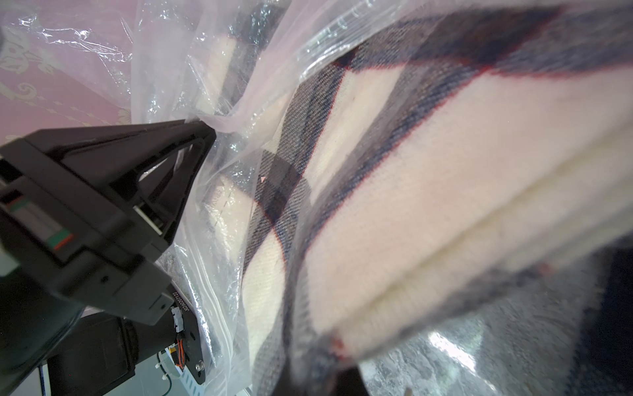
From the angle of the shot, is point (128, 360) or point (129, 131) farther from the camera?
point (128, 360)

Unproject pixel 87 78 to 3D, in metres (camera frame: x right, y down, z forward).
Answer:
(-0.405, -0.192, 0.391)

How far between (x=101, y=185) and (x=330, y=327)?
0.108 m

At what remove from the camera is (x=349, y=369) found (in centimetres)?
6.3

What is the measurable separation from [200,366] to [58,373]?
151 mm

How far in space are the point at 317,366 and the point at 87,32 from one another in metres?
0.592

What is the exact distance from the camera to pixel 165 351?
38.4 cm

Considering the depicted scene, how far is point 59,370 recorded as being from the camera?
0.245m

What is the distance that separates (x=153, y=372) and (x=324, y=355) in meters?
0.528

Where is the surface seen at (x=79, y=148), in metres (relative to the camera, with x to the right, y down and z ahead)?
(-0.107, -0.020, 0.100)

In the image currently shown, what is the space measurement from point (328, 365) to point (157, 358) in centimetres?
49.8

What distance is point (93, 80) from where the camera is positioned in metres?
0.397

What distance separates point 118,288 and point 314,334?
0.077m

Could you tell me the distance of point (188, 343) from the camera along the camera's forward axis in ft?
1.138

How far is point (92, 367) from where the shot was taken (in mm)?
262

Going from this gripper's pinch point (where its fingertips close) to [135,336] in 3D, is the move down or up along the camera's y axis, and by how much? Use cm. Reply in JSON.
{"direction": "down", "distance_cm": 13.4}

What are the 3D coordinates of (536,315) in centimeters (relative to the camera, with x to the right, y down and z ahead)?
(12.6, 6.4, 12.6)

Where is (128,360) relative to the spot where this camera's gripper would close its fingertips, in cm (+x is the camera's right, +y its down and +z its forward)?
(-24.7, 15.2, 19.5)

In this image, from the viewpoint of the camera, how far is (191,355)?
1.127 feet

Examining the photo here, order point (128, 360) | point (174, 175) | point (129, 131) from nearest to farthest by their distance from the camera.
point (129, 131) < point (174, 175) < point (128, 360)

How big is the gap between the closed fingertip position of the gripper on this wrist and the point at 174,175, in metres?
0.122

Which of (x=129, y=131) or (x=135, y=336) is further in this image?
(x=135, y=336)

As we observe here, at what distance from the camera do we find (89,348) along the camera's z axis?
268 mm

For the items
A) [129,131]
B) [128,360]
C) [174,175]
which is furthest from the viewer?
[128,360]

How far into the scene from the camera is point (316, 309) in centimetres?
9.4
